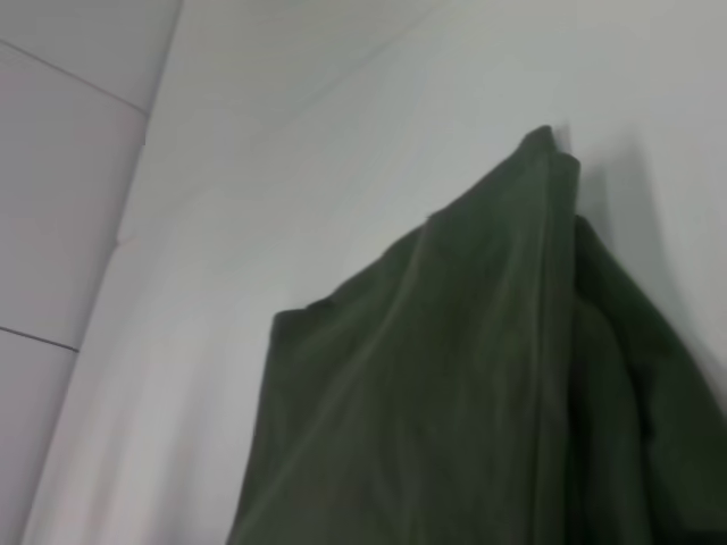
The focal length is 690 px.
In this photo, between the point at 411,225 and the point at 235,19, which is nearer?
the point at 411,225

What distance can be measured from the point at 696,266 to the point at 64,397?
884 mm

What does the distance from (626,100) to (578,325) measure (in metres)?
0.116

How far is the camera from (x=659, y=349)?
26.7 cm

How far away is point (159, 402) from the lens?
0.659m

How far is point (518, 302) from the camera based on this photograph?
32.1 cm

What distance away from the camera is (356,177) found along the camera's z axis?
510mm

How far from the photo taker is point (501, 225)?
355 millimetres

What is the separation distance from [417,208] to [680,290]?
19.0 centimetres

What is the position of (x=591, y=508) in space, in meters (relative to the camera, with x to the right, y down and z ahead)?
(0.083, 0.087, 0.259)

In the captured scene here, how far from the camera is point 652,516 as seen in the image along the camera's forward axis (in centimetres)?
24.5

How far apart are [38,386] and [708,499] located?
2.939 feet

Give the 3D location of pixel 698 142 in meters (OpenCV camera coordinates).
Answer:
(0.138, -0.057, 0.293)

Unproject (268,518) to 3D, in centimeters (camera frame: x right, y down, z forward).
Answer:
(-6.0, 14.4, 41.4)

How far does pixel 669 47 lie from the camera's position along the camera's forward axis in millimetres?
322

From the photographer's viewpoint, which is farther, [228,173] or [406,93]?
[228,173]

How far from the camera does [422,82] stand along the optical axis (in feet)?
1.590

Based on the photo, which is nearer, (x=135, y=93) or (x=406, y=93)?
(x=406, y=93)

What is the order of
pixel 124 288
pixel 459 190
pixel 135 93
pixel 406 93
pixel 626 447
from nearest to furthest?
1. pixel 626 447
2. pixel 459 190
3. pixel 406 93
4. pixel 124 288
5. pixel 135 93

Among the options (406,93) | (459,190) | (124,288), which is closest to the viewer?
(459,190)

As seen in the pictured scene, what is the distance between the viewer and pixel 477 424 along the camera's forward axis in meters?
0.310

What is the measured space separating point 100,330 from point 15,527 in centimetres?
26.5

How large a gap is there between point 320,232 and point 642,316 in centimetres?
28.9
